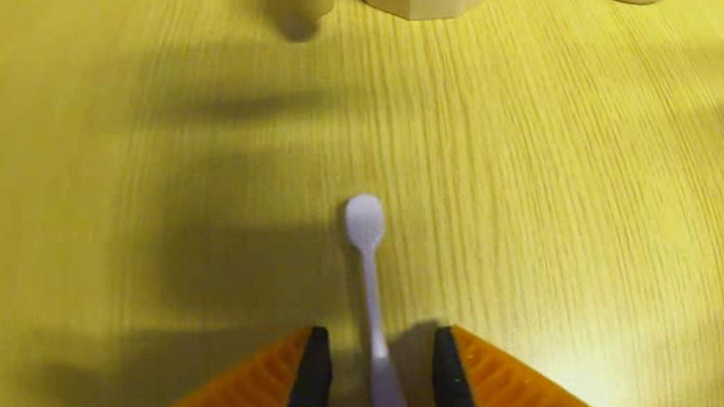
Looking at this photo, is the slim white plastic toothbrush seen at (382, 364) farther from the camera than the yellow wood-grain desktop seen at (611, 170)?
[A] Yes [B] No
[B]
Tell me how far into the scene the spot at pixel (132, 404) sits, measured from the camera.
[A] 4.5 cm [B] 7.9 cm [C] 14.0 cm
[C]
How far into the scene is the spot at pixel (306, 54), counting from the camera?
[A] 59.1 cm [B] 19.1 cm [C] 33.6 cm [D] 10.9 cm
[B]
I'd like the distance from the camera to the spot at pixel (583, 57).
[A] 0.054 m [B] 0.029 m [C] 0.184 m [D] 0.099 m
[C]
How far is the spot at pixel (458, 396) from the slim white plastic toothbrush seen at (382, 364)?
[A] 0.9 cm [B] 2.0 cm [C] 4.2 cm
[C]
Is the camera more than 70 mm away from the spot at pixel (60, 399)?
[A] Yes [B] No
[A]
